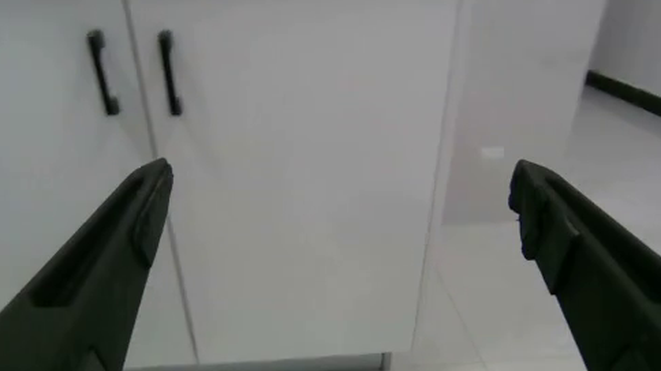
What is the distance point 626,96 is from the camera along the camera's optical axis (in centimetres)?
196.6

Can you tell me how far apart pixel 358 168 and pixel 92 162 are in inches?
14.07

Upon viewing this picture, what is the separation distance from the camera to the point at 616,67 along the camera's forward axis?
205.3 centimetres

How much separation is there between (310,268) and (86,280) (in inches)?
24.45

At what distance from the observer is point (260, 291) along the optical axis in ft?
2.321

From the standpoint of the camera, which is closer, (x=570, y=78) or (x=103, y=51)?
(x=103, y=51)

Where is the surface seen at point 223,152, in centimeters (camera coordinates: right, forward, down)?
(-14.5, 58.7, -4.4)

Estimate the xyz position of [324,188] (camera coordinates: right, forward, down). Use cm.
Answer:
(-1.1, 62.6, 0.5)

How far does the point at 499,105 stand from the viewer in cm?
124.7

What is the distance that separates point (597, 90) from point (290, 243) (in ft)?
6.722

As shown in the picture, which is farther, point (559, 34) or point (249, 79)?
point (559, 34)

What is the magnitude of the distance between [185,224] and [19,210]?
0.228m

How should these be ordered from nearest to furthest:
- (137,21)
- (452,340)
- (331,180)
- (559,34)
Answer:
(137,21) → (331,180) → (452,340) → (559,34)

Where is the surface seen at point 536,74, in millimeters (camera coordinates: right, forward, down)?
(547, 1213, -299)

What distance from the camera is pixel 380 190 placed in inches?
24.98

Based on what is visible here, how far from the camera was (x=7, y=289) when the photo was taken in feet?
2.172

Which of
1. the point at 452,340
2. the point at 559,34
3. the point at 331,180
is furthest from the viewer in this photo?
the point at 559,34

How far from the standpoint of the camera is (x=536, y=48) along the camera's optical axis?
1.180 m

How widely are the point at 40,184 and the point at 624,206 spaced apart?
5.100 feet

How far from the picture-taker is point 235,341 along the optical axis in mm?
761

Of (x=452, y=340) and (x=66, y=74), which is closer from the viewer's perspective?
(x=66, y=74)

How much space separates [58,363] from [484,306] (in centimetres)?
106.6

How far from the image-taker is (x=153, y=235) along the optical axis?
10.7cm
